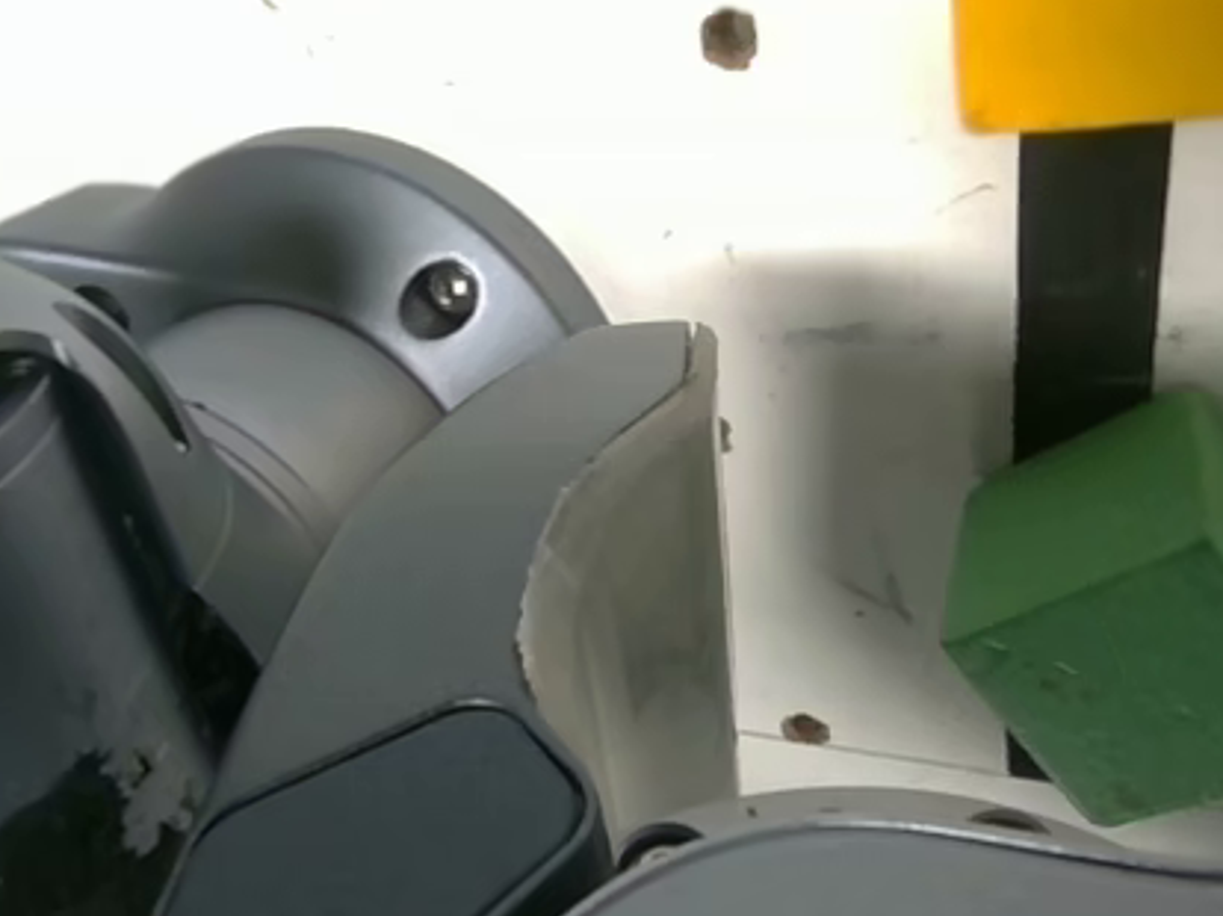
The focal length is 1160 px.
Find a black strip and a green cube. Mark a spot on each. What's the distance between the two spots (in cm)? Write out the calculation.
Black strip: at (1088, 291), depth ≈ 16.8 cm
Green cube: at (1159, 607), depth ≈ 14.4 cm
Difference in the image plane ≈ 4.3 cm
Depth difference = 16.8 − 14.4 = 2.4 cm
Total distance = √(difference in the image plane² + depth difference²) = √(4.3² + 2.4²) = 4.9 cm
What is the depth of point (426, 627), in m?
0.079
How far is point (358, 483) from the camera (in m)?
0.169
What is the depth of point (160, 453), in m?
0.135
